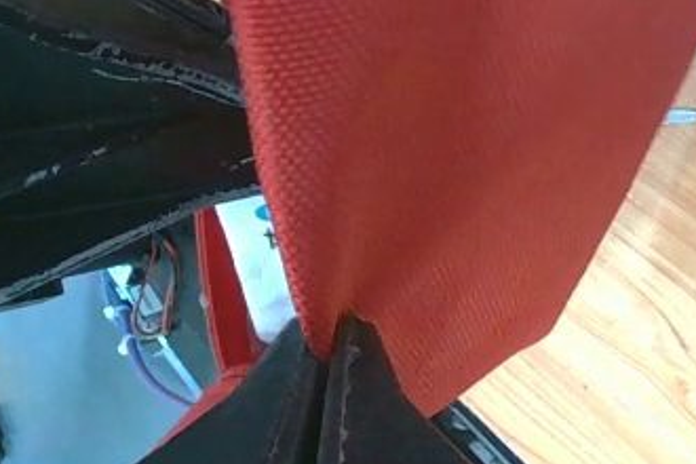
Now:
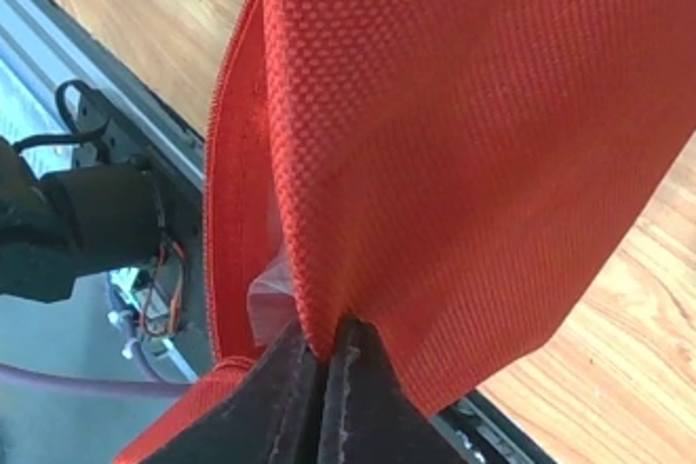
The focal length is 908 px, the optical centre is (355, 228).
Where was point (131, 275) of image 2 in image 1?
[126, 271]
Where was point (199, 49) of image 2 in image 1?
hidden
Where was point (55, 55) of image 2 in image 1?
hidden
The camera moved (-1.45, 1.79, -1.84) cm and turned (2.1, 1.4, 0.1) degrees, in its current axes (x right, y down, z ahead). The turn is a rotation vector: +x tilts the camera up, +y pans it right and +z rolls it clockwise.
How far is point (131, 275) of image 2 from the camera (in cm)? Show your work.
Match in image 1: (126, 271)
Lens distortion: small
Without the rotation = (126, 271) rotated by (-2.1, -1.4, -0.1) degrees = (102, 305)
Shift in y = 305 - 275 = 30 px
Pixels from centre = 305 - 228 = 77 px
Depth = (focal length × move down - pixels from centre × move ahead) / shift = (908 × 1.79 - 77 × (-1.84)) / 30 = (1625.32 - (-141.68)) / 30 = 1767 / 30 = 58.9 cm
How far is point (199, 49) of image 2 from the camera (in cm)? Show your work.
Match in image 1: hidden, so can't triangulate
Estimated depth ≈ 50.0 cm
